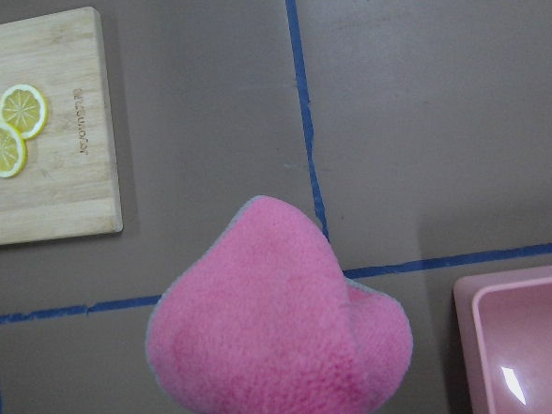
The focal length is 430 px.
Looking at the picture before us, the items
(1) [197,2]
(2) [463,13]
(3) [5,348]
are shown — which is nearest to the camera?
(2) [463,13]

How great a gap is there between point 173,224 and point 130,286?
0.271 feet

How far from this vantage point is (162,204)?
465 millimetres

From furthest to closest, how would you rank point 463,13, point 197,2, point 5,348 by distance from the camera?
point 5,348
point 197,2
point 463,13

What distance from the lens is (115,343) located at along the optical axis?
47.3cm

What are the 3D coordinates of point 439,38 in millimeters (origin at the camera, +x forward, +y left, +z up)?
(423, -160, 165)

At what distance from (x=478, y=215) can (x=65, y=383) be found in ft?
1.55

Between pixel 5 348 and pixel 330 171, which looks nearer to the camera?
pixel 330 171

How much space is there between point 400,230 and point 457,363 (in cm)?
13.9

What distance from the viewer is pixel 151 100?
46.7cm

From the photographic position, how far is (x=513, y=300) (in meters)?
0.41

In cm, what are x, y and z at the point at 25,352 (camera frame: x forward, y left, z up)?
(48.9, 28.2, -16.4)

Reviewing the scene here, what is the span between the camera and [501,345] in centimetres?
41.2

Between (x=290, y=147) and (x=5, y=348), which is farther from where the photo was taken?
(x=5, y=348)

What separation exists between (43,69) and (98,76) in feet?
0.21

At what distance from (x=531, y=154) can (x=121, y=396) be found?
0.49 meters

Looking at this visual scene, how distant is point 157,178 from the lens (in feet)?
1.53

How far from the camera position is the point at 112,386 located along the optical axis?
1.553 ft

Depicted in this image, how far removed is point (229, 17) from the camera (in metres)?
0.45

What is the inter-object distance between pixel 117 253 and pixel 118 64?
8.11 inches

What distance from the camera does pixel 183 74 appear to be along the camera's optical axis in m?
0.46

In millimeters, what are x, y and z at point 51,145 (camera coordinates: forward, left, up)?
(466, 241, 66)

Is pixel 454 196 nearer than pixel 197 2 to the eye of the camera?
Yes
